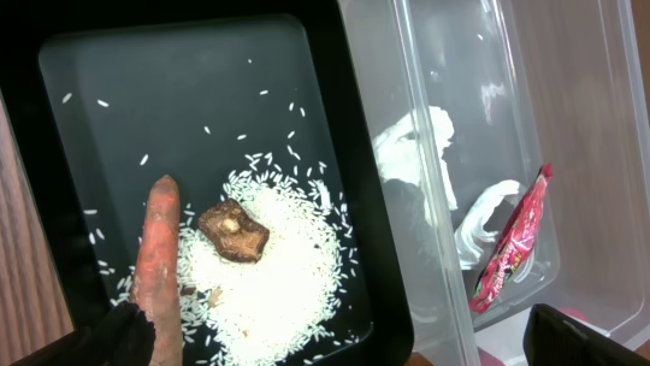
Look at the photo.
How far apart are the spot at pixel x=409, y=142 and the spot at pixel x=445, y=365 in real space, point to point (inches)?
6.0
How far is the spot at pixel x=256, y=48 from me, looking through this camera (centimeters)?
26.9
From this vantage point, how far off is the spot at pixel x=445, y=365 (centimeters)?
23.9
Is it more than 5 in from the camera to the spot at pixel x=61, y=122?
yes
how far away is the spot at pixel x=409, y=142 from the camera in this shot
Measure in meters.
0.285
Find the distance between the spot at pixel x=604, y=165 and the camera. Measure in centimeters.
28.8
